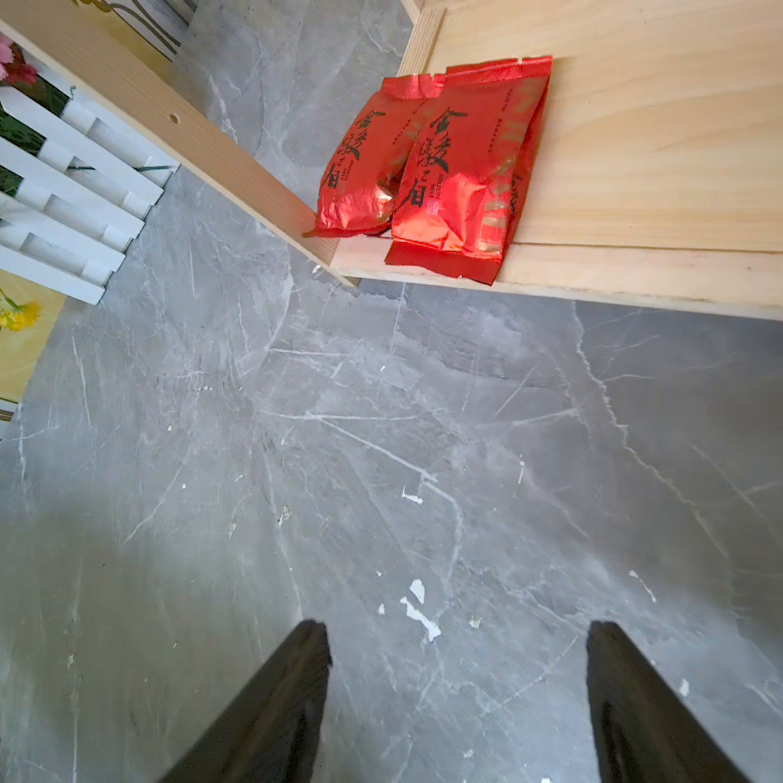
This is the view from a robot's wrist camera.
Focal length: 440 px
Taking its longest dimension, the red tea bag at pixel (359, 188) measures about 0.097 metres.
